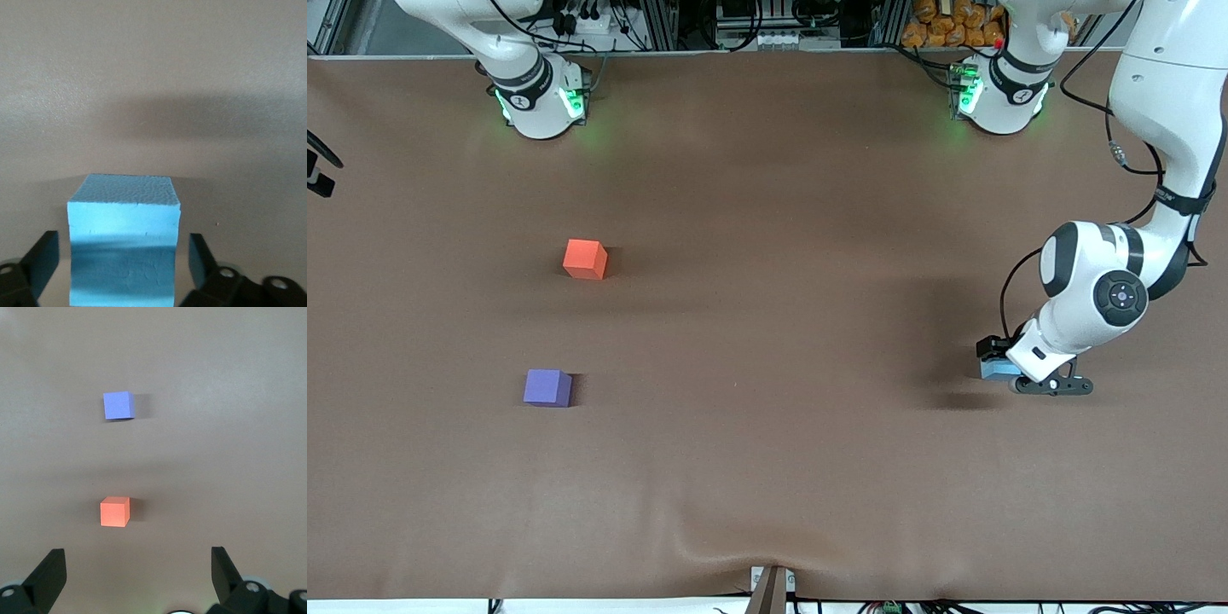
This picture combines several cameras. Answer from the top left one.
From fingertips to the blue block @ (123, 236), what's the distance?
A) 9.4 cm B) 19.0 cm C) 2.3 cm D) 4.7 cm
D
